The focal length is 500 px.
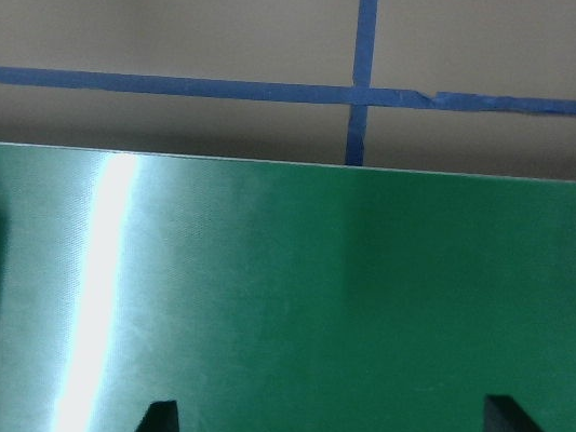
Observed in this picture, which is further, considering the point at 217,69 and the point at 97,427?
the point at 217,69

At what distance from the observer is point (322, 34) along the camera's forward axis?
0.283m

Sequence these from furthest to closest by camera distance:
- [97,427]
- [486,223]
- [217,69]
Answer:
[217,69], [97,427], [486,223]

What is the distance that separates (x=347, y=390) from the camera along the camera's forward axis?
22.6cm

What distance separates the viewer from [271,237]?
225 millimetres

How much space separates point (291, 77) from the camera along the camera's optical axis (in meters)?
0.286

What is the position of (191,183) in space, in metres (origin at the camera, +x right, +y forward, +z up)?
(-0.043, 0.227, 0.015)

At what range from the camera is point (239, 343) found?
0.230 metres

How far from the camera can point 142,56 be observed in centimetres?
29.5

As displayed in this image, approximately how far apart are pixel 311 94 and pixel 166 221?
0.114 m

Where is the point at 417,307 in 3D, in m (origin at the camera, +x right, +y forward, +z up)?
(0.058, 0.221, -0.041)

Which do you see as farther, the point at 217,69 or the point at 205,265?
the point at 217,69

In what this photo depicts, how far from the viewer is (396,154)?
284 millimetres

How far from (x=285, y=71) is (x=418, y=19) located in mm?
78

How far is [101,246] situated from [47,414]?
0.286ft

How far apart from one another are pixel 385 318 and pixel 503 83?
0.490ft

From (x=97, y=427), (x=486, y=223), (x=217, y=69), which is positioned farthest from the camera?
(x=217, y=69)

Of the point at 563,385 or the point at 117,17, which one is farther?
the point at 117,17

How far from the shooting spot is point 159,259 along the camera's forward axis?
232 millimetres

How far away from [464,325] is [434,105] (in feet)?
0.412

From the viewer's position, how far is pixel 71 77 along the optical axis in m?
0.300

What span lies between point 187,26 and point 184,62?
0.79 inches

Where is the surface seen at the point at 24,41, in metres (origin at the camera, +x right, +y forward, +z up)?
(-0.157, 0.301, 0.104)
